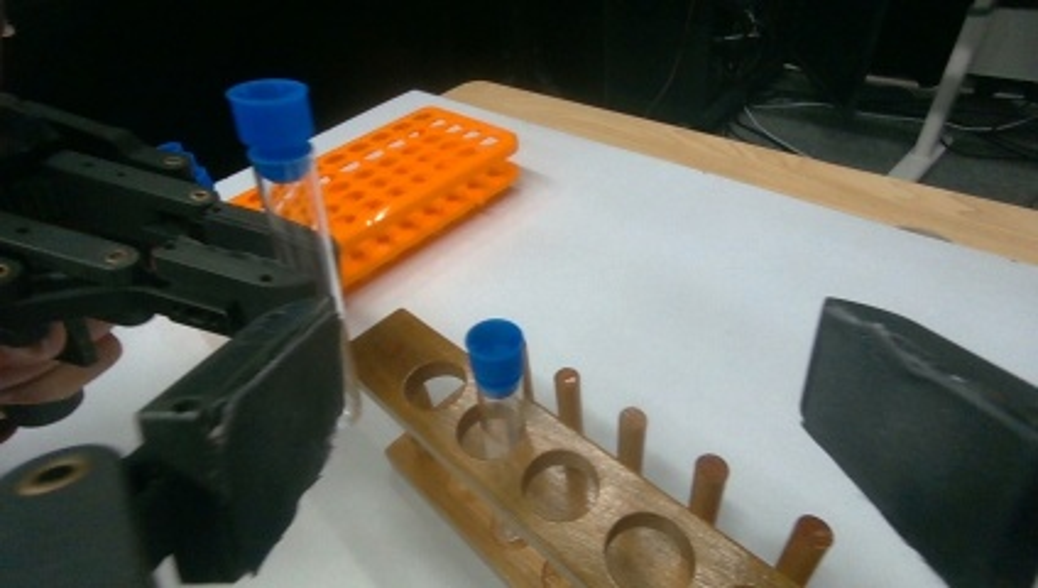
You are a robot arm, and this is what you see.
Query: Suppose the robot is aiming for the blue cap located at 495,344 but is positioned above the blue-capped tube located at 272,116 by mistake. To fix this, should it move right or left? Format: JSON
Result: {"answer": "right"}
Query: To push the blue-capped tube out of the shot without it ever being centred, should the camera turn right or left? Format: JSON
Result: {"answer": "right"}
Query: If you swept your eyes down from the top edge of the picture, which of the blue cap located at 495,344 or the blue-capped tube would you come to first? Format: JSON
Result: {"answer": "the blue-capped tube"}
